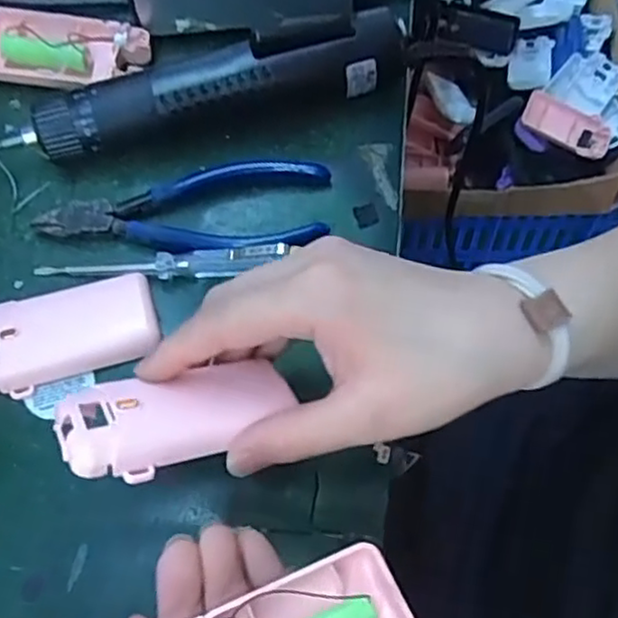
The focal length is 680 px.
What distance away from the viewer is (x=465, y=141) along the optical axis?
0.75 m

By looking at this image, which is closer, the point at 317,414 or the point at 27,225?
the point at 317,414

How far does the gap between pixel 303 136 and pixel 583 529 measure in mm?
266

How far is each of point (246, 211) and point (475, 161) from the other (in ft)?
1.46

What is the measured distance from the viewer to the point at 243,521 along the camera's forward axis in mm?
304

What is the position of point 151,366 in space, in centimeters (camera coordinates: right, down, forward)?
(-6.3, 2.5, 27.4)

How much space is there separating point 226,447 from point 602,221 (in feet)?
2.21

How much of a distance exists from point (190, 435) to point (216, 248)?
0.409ft

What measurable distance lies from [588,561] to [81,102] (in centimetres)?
35.5

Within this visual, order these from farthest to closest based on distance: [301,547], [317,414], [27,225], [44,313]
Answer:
[27,225]
[44,313]
[301,547]
[317,414]

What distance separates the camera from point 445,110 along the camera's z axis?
0.75 metres

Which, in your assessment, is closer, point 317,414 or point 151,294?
point 317,414

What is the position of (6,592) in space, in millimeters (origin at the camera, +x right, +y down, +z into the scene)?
(-138, 130, 294)

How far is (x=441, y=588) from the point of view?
34.8 centimetres

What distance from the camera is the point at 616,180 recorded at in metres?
0.72

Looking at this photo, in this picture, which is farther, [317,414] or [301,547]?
[301,547]

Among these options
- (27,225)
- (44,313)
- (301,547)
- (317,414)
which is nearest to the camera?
(317,414)

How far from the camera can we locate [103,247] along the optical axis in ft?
1.22

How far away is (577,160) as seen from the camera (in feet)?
2.44

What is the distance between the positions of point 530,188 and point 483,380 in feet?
1.65

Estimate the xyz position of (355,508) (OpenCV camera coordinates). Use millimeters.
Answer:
(22, 95, 308)

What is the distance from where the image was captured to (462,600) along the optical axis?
34.3cm

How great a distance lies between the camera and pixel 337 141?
15.77 inches
